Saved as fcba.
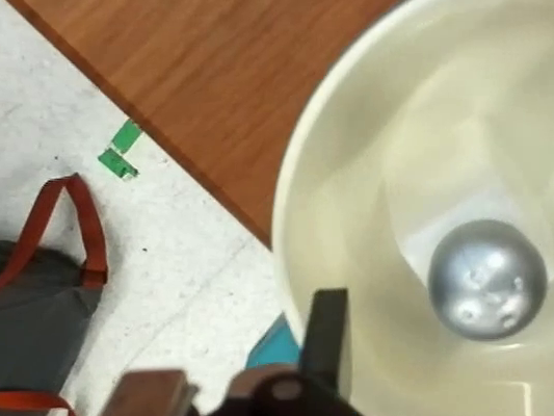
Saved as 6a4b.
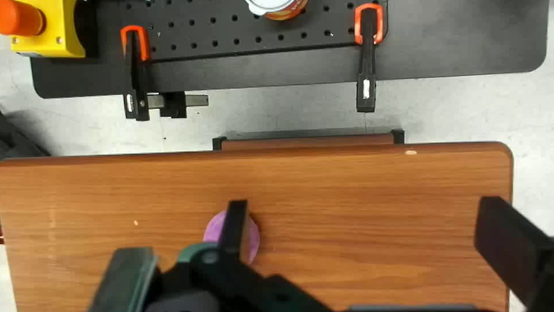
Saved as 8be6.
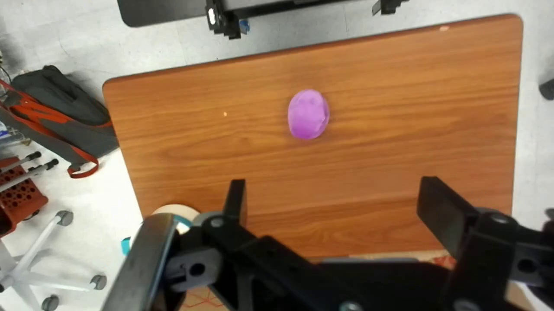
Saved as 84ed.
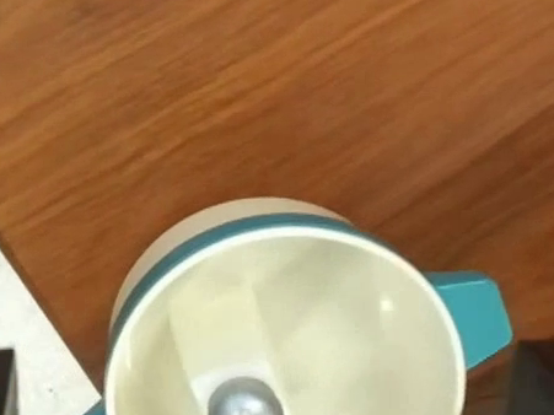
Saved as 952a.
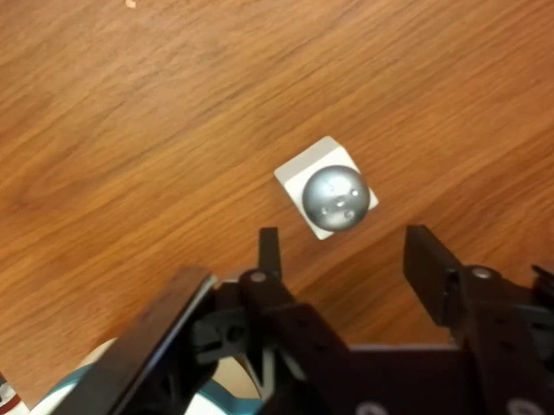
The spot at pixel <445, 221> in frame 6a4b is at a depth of 42.1 cm.
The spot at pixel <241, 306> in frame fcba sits 105.9 cm from the camera.
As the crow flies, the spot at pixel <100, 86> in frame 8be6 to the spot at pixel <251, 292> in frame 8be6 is 139.8 cm.
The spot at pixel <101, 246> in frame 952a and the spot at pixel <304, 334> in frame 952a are 18.1 cm apart.
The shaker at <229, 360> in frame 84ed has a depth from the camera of 31.5 cm.
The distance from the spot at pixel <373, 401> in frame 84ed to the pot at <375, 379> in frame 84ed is 0.9 cm.
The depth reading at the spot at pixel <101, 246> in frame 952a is 23.9 cm.
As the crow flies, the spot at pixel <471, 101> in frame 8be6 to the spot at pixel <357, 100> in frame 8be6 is 15.4 cm.
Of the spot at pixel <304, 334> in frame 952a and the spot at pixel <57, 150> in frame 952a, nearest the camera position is the spot at pixel <304, 334> in frame 952a.
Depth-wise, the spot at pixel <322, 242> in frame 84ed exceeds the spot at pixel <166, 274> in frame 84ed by 5.5 cm.
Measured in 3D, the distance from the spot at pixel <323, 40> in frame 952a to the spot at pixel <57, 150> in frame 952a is 15.5 cm.
